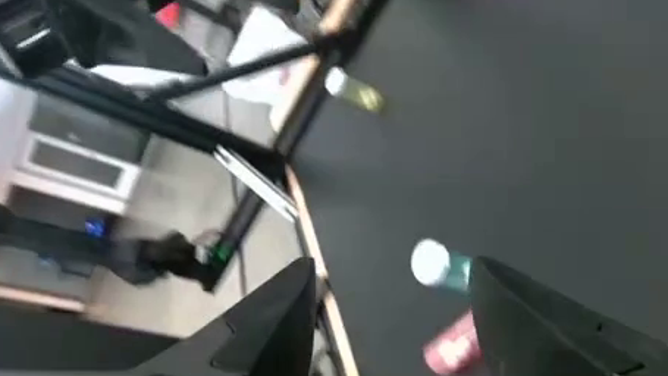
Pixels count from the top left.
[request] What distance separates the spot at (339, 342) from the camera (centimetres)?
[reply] 47.2 centimetres.
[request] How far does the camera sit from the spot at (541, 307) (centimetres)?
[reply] Around 7.6 centimetres.
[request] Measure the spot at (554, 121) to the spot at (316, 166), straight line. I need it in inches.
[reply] Straight line: 14.5 inches.
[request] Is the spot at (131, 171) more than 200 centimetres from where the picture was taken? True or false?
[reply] true
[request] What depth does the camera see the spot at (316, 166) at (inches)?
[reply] Close to 25.7 inches.
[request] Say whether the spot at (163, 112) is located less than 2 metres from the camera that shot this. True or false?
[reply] true
